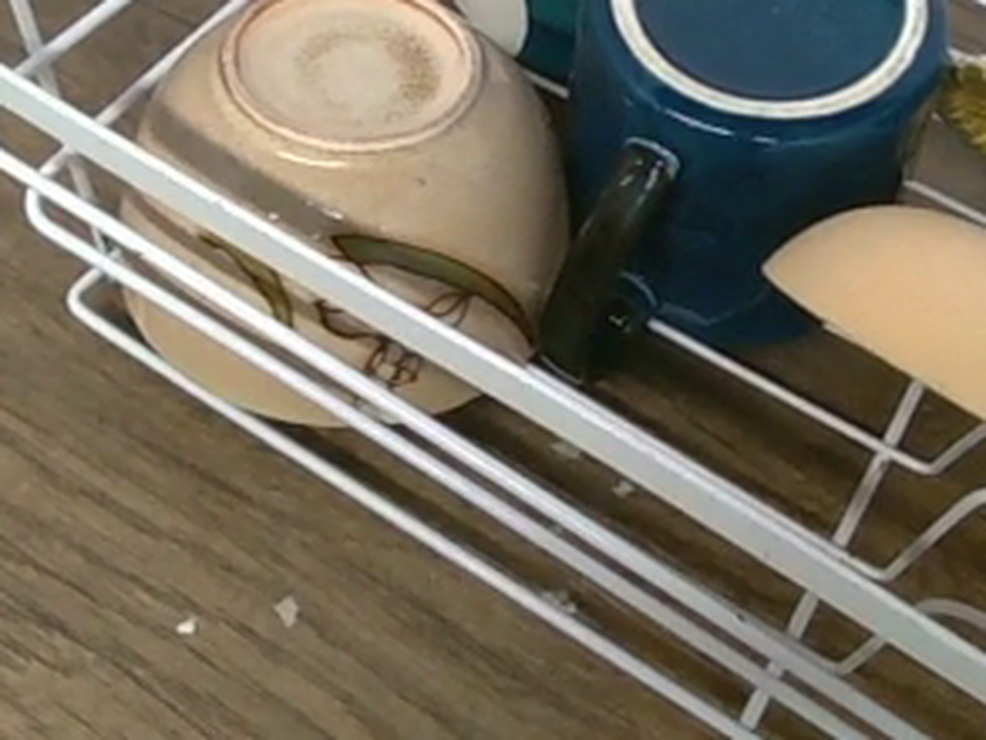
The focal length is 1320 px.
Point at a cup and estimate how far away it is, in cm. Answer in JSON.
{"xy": [762, 28], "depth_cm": 28.9}
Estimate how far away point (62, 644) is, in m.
0.29
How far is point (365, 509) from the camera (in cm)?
32.1
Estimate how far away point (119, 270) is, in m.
0.29
